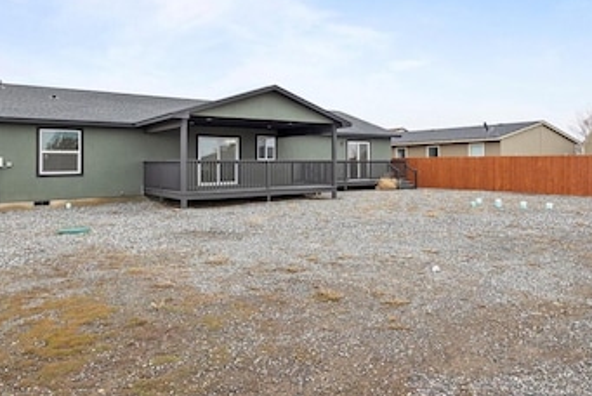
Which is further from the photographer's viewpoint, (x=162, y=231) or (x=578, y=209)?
(x=578, y=209)

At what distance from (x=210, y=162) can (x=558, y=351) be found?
448 inches

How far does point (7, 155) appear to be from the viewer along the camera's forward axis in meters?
13.9

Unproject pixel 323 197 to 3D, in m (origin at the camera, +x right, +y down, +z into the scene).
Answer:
(1.07, -0.09, 17.22)

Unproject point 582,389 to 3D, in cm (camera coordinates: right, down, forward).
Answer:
(193, 127, 316)

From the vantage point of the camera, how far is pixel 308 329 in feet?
14.4

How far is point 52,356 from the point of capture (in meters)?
3.94

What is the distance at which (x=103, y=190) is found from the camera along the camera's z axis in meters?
15.4

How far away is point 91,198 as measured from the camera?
1516 cm

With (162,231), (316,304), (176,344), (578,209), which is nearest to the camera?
(176,344)

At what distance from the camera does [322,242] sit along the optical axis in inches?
340

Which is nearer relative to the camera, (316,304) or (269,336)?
(269,336)

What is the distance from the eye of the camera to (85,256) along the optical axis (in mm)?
7648

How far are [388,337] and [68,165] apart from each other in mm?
13296

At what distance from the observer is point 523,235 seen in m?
9.14

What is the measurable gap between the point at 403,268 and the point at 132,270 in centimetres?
370

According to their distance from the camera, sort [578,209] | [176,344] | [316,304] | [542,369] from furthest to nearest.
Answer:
[578,209], [316,304], [176,344], [542,369]

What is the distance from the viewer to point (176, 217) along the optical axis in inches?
469

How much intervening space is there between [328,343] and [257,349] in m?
0.59

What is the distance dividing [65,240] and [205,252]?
114 inches

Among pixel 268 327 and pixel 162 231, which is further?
pixel 162 231

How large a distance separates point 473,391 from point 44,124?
14181 mm

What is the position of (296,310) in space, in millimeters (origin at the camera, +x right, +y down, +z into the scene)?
(23, 1107, 4928)
